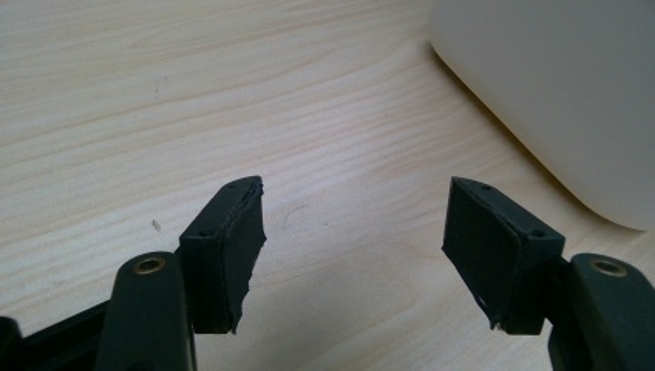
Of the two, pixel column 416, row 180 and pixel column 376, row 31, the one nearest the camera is pixel column 416, row 180.
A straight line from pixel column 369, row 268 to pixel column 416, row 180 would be 5 centimetres long.
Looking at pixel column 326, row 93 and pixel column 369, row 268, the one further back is pixel column 326, row 93.
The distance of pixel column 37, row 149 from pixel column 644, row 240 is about 28 centimetres.
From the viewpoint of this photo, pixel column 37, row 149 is 15 centimetres away.
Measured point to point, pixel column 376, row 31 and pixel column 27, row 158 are 20 centimetres apart.
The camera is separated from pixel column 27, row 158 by 15 centimetres.
